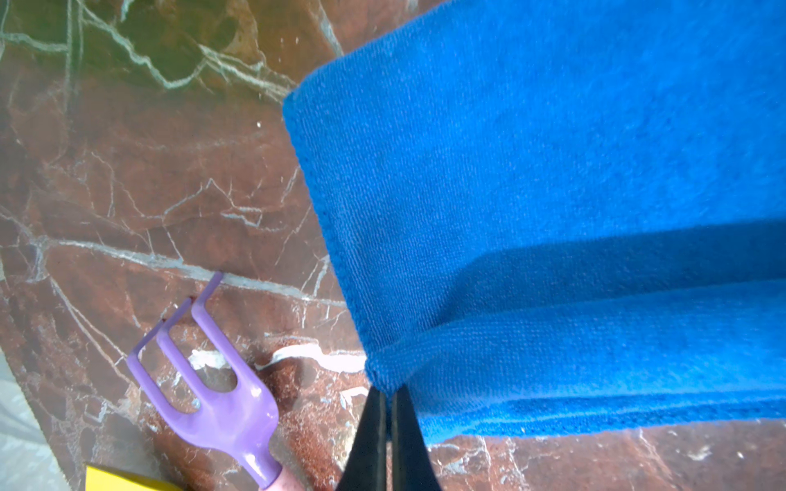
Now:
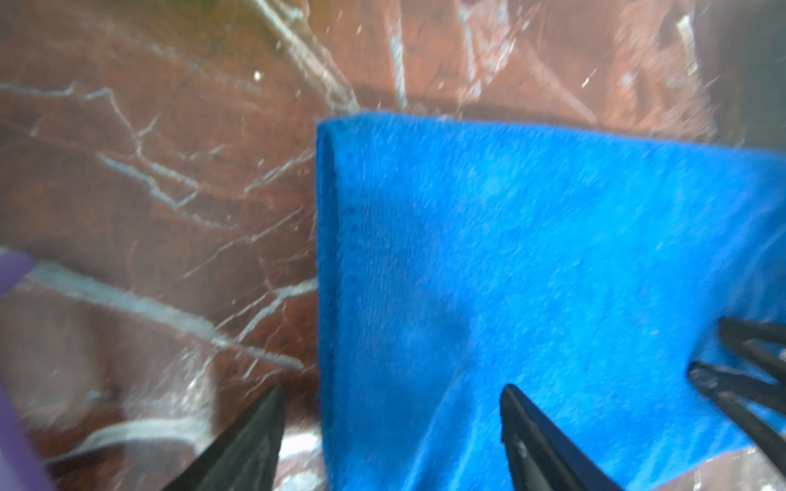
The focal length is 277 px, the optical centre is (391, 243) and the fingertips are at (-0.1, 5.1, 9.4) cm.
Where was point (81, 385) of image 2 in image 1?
[260, 330]
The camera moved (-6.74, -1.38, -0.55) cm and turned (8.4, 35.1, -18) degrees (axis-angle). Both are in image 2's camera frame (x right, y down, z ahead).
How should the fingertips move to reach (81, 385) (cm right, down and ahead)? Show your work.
Match in image 1: (260, 330)
Lens distortion: small
With the camera's turn undone = (260, 330) rotated by (-8.4, -35.1, 18) degrees = (-199, 347)
Parallax in x = -199 - 81 = -280 px
Pixels from centre = -199 - 391 = -590 px
Depth = (focal length * move right - pixels from centre * move ahead) / parallax = (277 * (-6.74) - (-590) * (-0.55)) / (-280) = (-1866.98 - 324.5) / (-280) = -2191.48 / (-280) = 7.8 cm
Right of the camera: about -8.8 cm
Down from the camera: about 3.7 cm
Offset = (right, down, depth) - fingertips = (-8.8, 3.7, 7.8) - (-0.1, 5.1, 9.4) = (-8.7, -1.4, -1.6) cm
Would closing now pinch that exact spot? no
